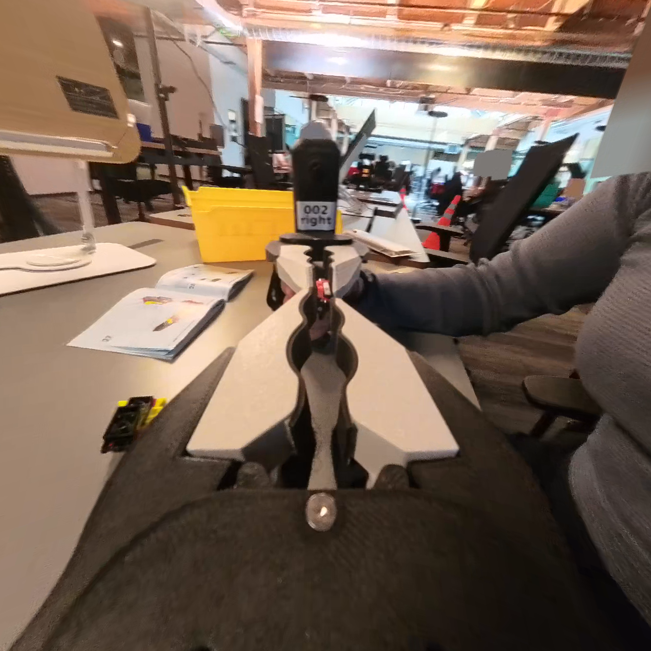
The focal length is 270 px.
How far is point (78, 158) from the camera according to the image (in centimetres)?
39.0

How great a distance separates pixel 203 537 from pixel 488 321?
0.397 meters

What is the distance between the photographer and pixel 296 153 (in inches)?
9.54

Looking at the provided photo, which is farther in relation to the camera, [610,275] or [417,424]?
[610,275]

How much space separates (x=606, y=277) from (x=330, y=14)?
6.736 meters

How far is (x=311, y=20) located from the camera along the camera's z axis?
458.6 cm

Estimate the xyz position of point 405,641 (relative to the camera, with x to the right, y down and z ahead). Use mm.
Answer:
(11, 43, 37)

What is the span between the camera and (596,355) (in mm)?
232

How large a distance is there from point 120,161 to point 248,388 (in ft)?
1.819

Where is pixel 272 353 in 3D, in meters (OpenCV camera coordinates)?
(-0.018, 0.010, 0.094)

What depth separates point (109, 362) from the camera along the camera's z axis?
9.91 inches

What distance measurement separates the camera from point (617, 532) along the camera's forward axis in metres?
0.201

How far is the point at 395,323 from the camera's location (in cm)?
37.0

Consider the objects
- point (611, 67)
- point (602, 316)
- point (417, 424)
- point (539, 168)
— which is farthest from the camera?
point (611, 67)

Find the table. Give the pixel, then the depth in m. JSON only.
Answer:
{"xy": [53, 352], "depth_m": 0.254}

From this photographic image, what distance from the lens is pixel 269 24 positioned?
4589 millimetres

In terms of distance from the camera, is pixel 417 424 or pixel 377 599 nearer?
pixel 377 599

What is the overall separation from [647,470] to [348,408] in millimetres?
265
